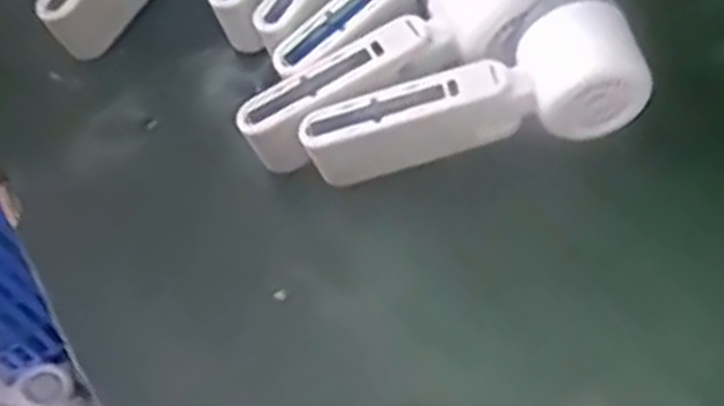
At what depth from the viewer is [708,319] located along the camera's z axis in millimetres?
413

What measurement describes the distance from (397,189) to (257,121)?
0.073m

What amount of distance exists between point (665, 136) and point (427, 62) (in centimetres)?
12.1

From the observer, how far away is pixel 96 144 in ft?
1.729

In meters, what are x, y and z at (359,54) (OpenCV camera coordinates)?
(0.000, -0.071, 0.479)

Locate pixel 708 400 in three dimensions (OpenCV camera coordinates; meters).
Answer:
(0.146, 0.084, 0.397)

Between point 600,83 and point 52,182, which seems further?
point 52,182

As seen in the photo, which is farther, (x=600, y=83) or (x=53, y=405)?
(x=53, y=405)

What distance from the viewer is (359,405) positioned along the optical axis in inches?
17.63

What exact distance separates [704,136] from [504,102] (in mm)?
101

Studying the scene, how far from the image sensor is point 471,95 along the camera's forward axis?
45.5 centimetres

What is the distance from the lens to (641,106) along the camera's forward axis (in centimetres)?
45.9

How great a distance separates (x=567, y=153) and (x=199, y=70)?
200 mm

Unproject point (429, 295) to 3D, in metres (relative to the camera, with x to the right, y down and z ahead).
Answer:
(0.031, 0.043, 0.451)

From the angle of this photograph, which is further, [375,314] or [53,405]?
[53,405]

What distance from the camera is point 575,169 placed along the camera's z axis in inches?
17.86

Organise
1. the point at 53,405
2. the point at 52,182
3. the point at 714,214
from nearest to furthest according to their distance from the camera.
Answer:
the point at 714,214 < the point at 52,182 < the point at 53,405

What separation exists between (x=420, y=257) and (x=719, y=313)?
0.458ft

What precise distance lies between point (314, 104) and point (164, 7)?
0.480ft

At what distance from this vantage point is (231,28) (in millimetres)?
520

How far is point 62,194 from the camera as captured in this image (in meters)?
0.533

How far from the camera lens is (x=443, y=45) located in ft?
1.565

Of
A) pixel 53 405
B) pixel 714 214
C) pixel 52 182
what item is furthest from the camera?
pixel 53 405
